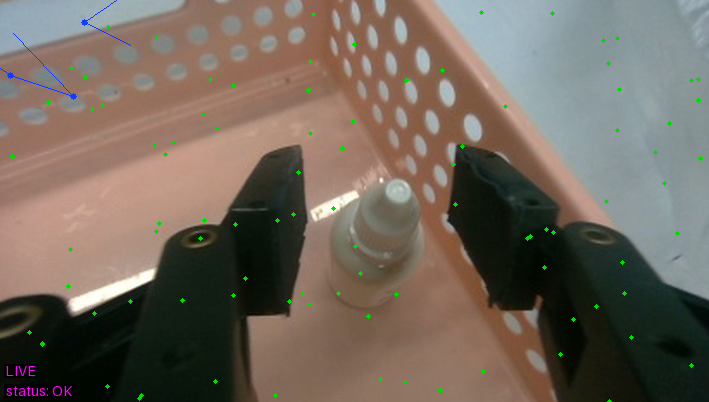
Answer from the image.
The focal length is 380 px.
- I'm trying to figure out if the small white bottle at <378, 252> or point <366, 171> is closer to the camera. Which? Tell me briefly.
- The small white bottle at <378, 252> is the nearer one.
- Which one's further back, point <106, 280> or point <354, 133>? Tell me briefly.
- Looks like point <354, 133>.
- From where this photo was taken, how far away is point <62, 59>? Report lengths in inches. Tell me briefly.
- I'd estimate 5.7 inches.
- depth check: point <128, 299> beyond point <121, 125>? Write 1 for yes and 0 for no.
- 0
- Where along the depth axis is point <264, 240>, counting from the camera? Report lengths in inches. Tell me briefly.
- It's 3.1 inches away.
